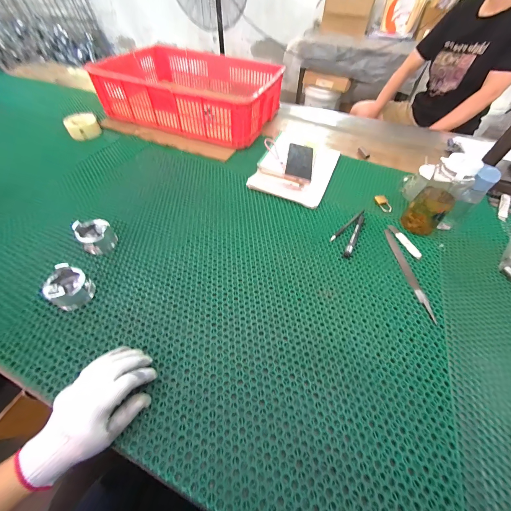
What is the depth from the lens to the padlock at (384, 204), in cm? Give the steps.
Edges: (377, 195), (389, 213)
True size across the line of sight ≈ 5.9 cm
Size in pixels = √((389 − 377)² + (213 − 195)²) = 22 px
Focal length ≈ 230 px
Depth = focal length × true size ÷ size in pixels = 230 × 5.9 ÷ 22 = 61.7 cm
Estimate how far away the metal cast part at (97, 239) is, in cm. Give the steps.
Edges: (74, 236), (117, 237)
True size across the line of sight ≈ 9.2 cm
Size in pixels = √((117 − 74)² + (237 − 236)²) = 43 px
Depth = focal length × true size ÷ size in pixels = 230 × 9.2 ÷ 43 = 49.2 cm
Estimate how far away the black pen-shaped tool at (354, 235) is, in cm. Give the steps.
Edges: (363, 213), (345, 258)
True size across the line of sight ≈ 11.7 cm
Size in pixels = √((363 − 345)² + (258 − 213)²) = 48 px
Depth = focal length × true size ÷ size in pixels = 230 × 11.7 ÷ 48 = 56.1 cm
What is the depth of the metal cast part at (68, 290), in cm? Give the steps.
Edges: (49, 276), (90, 301)
True size across the line of sight ≈ 8.7 cm
Size in pixels = √((90 − 49)² + (301 − 276)²) = 48 px
Depth = focal length × true size ÷ size in pixels = 230 × 8.7 ÷ 48 = 41.7 cm
